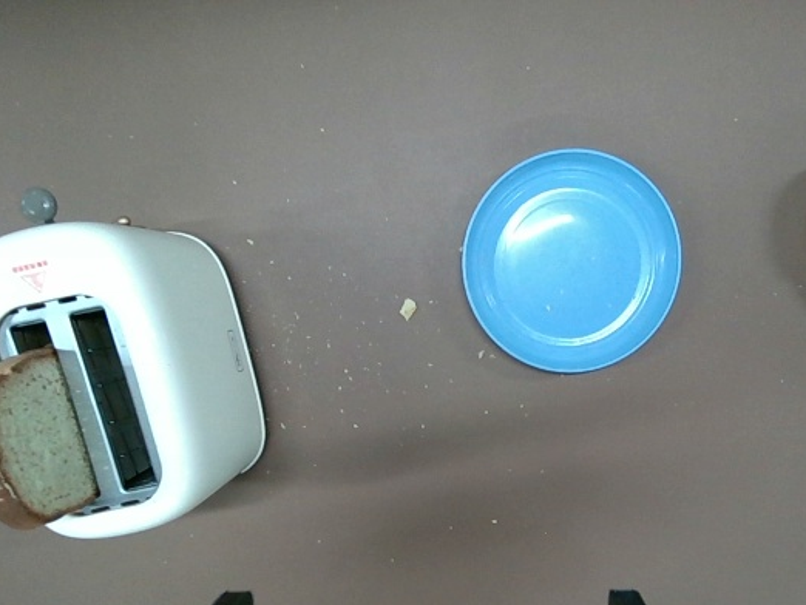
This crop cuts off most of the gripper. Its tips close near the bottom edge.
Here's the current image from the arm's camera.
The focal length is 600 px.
Input: Camera view: the toaster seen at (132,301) left or right of the gripper?
Output: It's left for the toaster.
Input: If the end effector should aim straight at the blue plate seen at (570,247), what in-plane move is needed?
Output: 10.1 cm right and 14.7 cm up, then it's aligned.
Input: lateral offset of the slice seen at (31,469) from the gripper fingers?
Output: 26.2 cm left to line up with the slice seen at (31,469).
Input: How far is the toaster displaced vertically from the end effector's aim, in the end effector frame?
Output: About 9.2 cm up.
Input: If we only count the gripper's forward direction, how far is the toaster from the fingertips?
Output: Roughly 24.6 cm.
